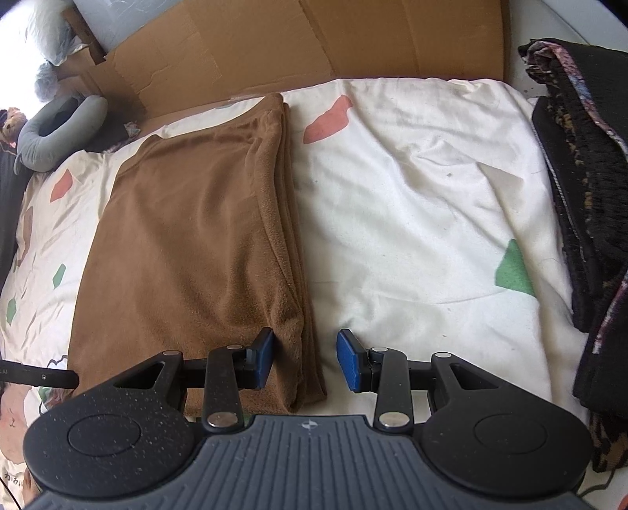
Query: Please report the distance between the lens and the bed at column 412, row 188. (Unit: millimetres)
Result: 197
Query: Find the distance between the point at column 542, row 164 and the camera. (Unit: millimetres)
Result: 165
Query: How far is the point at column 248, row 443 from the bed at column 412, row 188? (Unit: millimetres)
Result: 194
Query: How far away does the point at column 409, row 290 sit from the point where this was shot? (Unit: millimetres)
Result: 169
